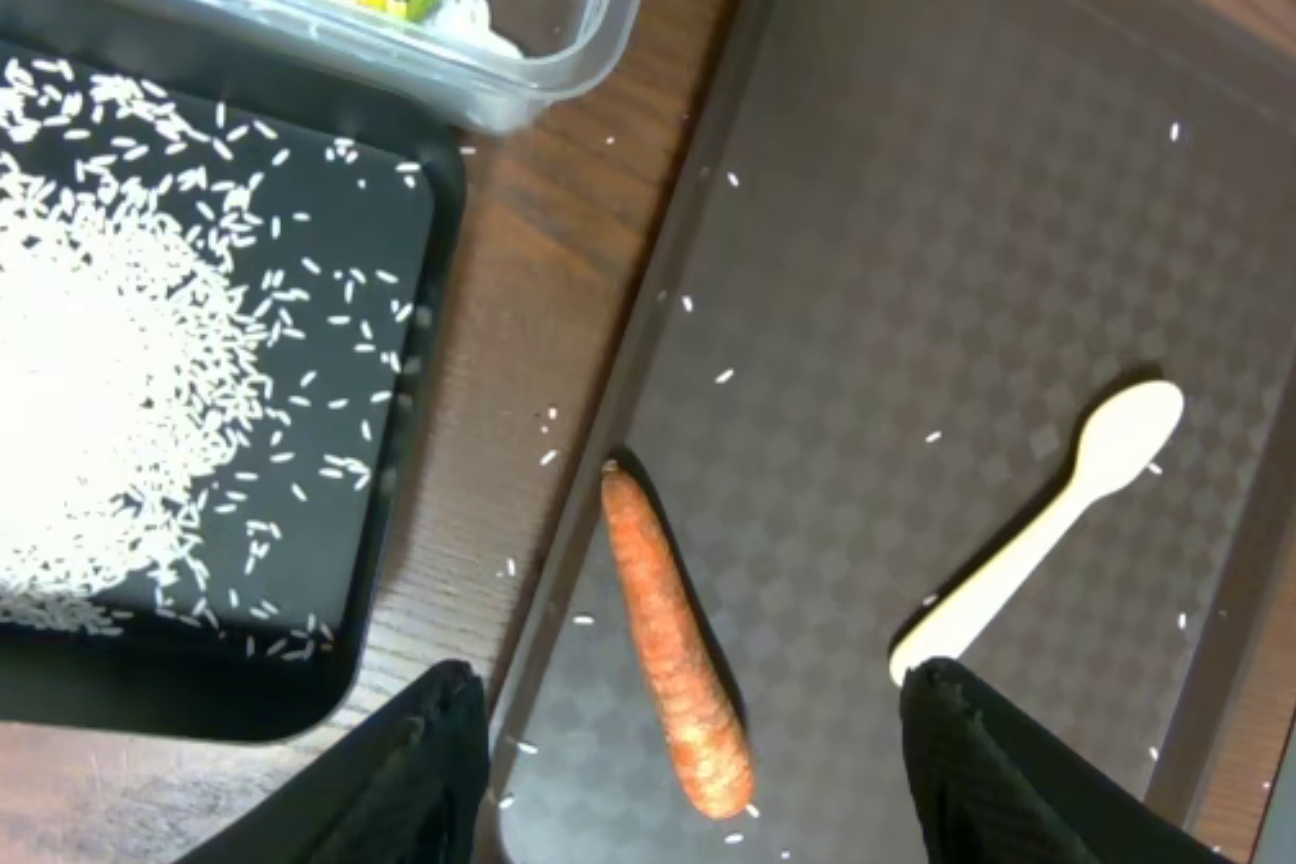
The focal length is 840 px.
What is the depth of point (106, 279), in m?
0.246
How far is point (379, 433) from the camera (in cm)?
27.0
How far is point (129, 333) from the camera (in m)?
0.249
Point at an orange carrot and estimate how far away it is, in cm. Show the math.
Position in the image: (708, 741)
Edges: (613, 460), (731, 816)
Apparent size = sqrt((731 - 613)^2 + (816 - 460)^2) = 375 px
Physical size: about 12.9 cm
Distance from the camera = focal length * physical size / apparent size = 840 * 12.9 / 375 = 28.9 cm
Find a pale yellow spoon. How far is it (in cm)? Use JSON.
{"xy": [1125, 435], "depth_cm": 34.0}
